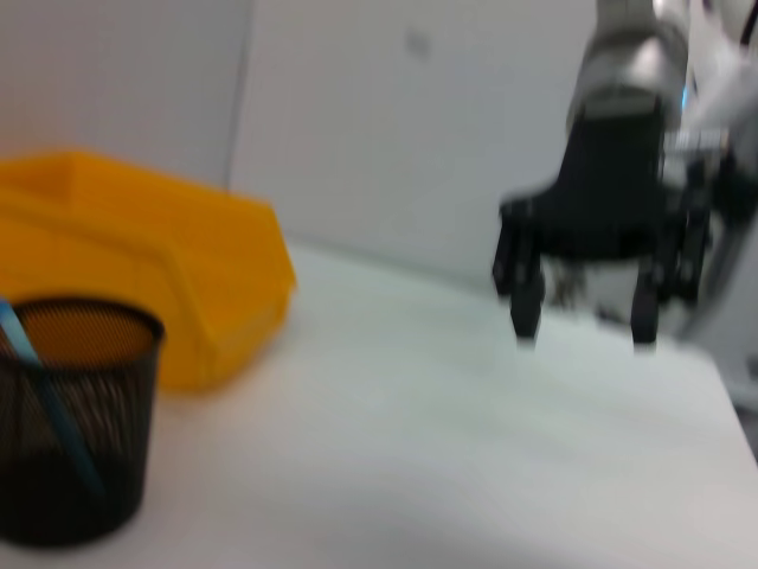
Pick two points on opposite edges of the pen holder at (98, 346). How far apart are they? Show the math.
Real size ≈ 12.1 cm
Edge pixels: (81, 299), (81, 542)
Size in pixels = 542 - 299 = 243 px
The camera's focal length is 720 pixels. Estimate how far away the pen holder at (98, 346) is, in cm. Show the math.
Distance = focal length × real size / size in pixels = 720 × 12.1 / 243 = 35.9 cm
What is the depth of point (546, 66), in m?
0.77
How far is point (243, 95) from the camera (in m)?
0.86
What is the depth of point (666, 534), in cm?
45.7
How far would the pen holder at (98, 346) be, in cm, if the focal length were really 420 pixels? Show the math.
Distance = focal length × real size / size in pixels = 420 × 12.1 / 243 = 20.9 cm
